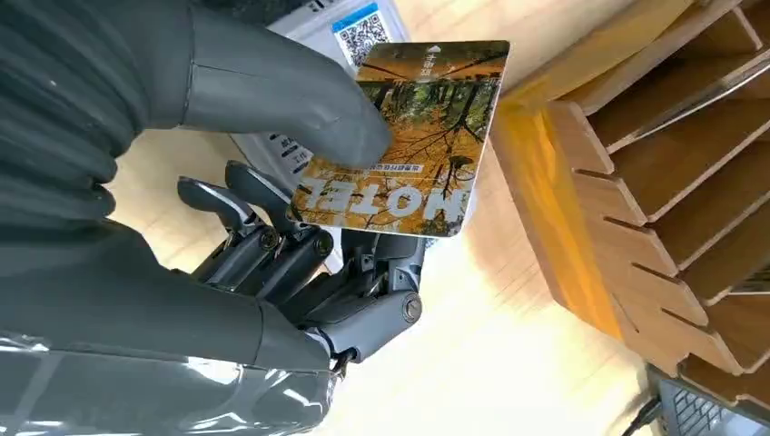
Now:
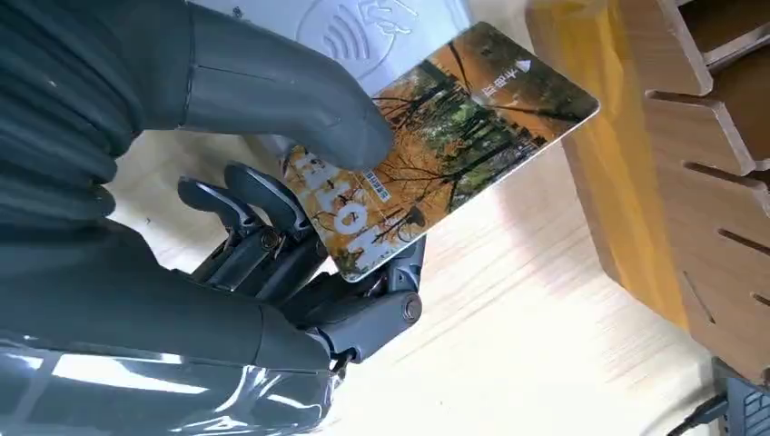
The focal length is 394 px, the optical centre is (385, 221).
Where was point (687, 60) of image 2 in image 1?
[596, 151]
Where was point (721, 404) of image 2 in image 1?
[657, 405]
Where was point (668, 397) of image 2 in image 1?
[617, 404]
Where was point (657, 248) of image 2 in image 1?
[592, 278]
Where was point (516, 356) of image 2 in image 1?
[490, 379]
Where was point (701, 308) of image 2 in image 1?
[628, 321]
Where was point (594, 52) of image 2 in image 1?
[533, 138]
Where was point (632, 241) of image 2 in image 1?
[573, 273]
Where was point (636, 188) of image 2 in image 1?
[572, 233]
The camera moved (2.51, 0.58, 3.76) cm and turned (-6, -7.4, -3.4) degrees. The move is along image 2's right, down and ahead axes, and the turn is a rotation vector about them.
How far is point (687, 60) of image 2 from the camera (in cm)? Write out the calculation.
Match in image 1: (596, 151)
Lens distortion: small
Without the rotation = (596, 151) rotated by (6, 7.4, 3.4) degrees = (679, 115)
Disparity in y = 115 - 60 = 55 px
Pixels from centre = 115 - 221 = -106 px
Depth = (focal length × move down - pixels from centre × move ahead) / disparity = (394 × 0.58 - (-106) × 3.76) / 55 = (228.52 - (-398.56)) / 55 = 627.08 / 55 = 11.4 cm
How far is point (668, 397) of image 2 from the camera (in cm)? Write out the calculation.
Match in image 1: (617, 404)
Lens distortion: small
Without the rotation = (617, 404) rotated by (6, 7.4, 3.4) degrees = (668, 385)
Disparity in y = 385 - 397 = -12 px
Pixels from centre = 385 - 221 = 164 px
Depth = (focal length × move down - pixels from centre × move ahead) / disparity = (394 × 0.58 - 164 × 3.76) / (-12) = (228.52 - 616.64) / (-12) = -388.12 / (-12) = 32.3 cm
